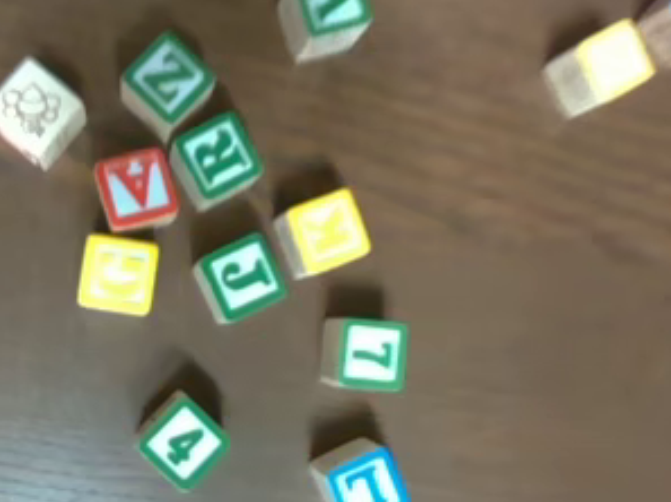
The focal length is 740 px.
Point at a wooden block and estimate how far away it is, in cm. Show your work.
Location: (168, 82)
Opposite edges: (137, 114), (195, 56)
Size in the image = sqrt((195 - 137)^2 + (114 - 56)^2) = 82 px
Real size ≈ 3.4 cm
Distance from the camera = focal length * real size / size in the image = 740 * 3.4 / 82 = 30.7 cm
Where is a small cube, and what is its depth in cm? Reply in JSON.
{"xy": [324, 7], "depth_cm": 31.9}
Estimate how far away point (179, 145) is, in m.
0.310
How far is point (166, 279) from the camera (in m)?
0.338
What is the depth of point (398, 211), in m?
0.354
